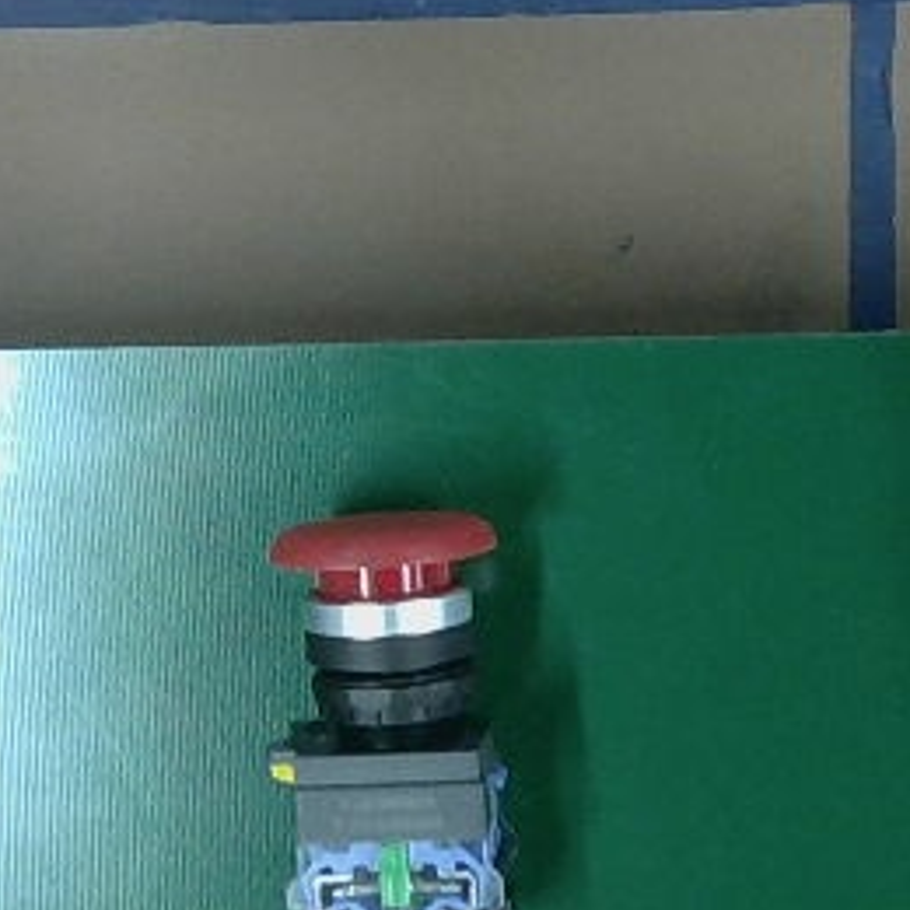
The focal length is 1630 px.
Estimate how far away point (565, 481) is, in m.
0.299
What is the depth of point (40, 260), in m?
0.369
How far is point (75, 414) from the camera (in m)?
0.302
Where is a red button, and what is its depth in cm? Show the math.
Pixel: (372, 554)
Edges: (271, 556), (481, 556)
Size in the image = 481 - 271 = 210 px
Physical size ≈ 3.6 cm
Depth = focal length × physical size / size in the image = 1630 × 3.6 / 210 = 27.9 cm
